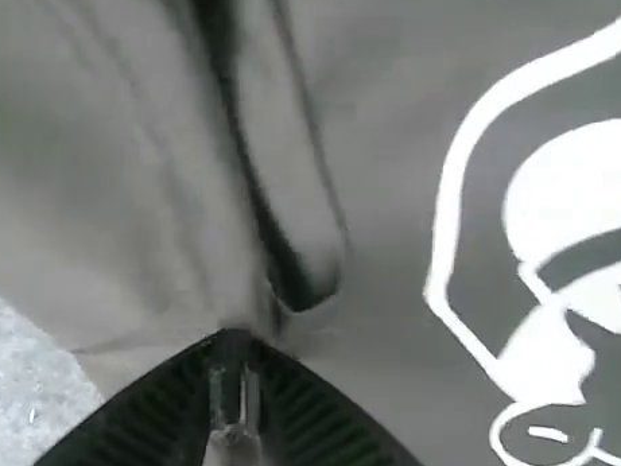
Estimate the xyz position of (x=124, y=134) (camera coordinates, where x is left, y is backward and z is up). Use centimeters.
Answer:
(3.6, -11.9, 1.9)

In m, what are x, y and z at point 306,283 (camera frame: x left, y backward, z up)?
(0.001, -0.132, -0.011)

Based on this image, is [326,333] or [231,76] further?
[326,333]

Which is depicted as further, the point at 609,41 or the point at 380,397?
the point at 380,397

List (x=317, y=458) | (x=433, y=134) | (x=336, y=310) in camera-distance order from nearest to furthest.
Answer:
(x=317, y=458) < (x=433, y=134) < (x=336, y=310)

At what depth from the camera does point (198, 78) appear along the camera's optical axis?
0.112 meters

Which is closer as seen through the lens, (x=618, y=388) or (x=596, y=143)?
(x=596, y=143)

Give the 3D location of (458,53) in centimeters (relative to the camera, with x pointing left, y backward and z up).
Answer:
(-2.6, -10.7, 3.1)

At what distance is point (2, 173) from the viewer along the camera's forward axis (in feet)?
0.401

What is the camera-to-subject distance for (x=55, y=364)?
159 millimetres

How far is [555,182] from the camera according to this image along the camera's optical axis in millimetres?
118

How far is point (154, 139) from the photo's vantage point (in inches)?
4.65

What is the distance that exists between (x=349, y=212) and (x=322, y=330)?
0.101 ft

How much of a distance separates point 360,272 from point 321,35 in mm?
49

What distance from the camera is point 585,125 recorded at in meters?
0.112

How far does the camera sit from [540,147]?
4.52 inches

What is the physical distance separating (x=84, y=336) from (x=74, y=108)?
2.21 inches

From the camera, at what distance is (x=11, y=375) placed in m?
0.161

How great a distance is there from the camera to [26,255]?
132 millimetres

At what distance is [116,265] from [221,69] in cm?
5.0

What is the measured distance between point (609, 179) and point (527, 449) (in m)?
0.074

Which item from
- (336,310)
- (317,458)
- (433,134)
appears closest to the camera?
(317,458)
